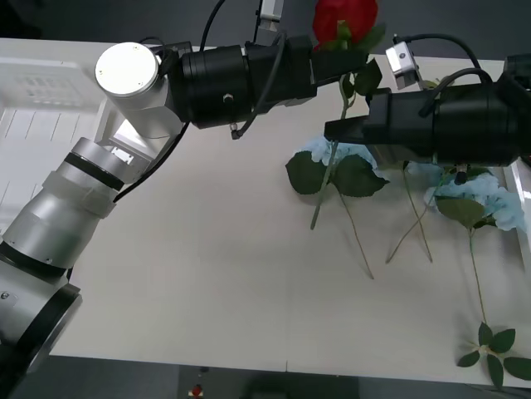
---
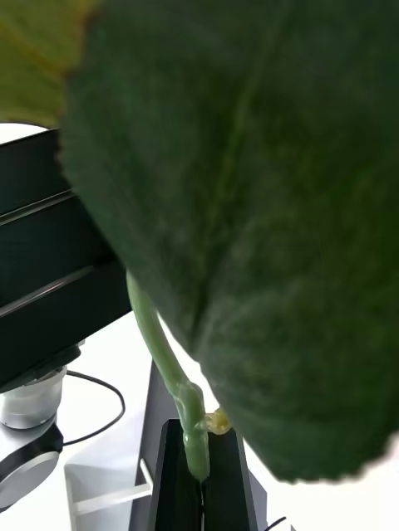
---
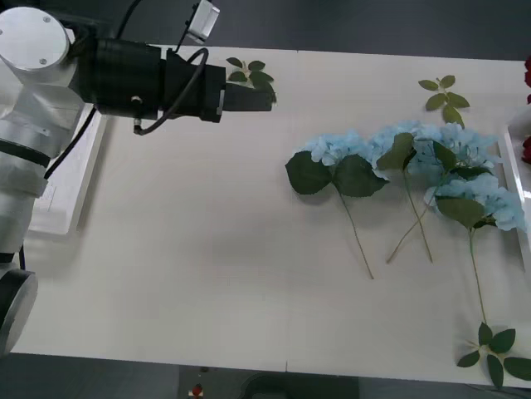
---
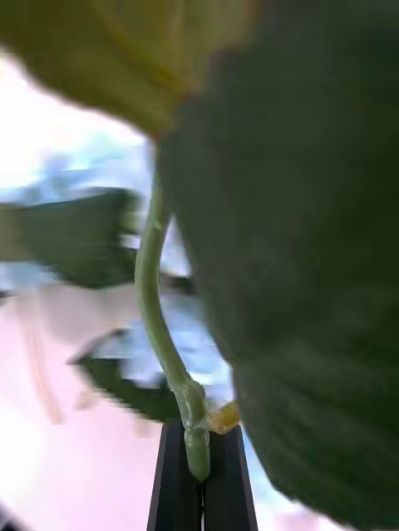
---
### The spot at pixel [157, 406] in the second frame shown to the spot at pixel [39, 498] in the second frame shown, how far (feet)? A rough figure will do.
about 4 ft

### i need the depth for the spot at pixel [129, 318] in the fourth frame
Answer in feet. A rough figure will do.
about 1 ft

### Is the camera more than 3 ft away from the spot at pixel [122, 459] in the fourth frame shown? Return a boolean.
false

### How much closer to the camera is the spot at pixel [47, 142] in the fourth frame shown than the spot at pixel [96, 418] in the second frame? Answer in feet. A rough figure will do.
8 ft

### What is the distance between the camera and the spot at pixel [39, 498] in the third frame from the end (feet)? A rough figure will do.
about 8 ft

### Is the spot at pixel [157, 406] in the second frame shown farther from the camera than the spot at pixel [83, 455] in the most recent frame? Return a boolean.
true

